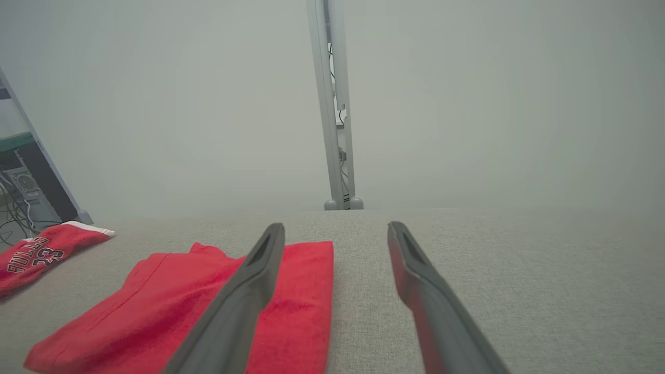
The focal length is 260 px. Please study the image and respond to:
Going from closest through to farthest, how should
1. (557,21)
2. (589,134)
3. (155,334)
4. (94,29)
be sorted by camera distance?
(155,334) < (557,21) < (589,134) < (94,29)

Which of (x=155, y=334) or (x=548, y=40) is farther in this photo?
(x=548, y=40)

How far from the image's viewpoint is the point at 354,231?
365 mm

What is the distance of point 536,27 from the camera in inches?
19.73

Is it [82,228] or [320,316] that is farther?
[82,228]

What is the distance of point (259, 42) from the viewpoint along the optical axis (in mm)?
598

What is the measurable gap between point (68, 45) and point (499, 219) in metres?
1.10

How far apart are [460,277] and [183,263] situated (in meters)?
0.29

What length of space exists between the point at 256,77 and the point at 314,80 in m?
0.15

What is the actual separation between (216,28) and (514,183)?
2.740 feet

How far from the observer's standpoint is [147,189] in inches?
33.28

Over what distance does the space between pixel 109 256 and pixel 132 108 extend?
1.807 feet

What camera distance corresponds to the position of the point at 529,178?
0.64 meters

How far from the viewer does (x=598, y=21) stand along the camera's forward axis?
1.555 feet

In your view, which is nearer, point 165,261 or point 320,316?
point 320,316

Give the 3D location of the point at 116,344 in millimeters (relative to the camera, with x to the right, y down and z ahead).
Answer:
(-151, 95, 174)

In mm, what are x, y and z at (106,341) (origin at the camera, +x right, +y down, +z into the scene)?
(-156, 93, 172)

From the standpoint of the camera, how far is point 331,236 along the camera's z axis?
0.36 metres

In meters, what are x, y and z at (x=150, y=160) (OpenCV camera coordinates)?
(-0.566, -0.148, 0.790)

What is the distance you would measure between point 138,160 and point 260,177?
403 mm

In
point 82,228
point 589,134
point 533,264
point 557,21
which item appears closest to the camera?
point 533,264

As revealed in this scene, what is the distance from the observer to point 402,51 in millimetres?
567

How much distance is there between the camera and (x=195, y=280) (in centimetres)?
23.8
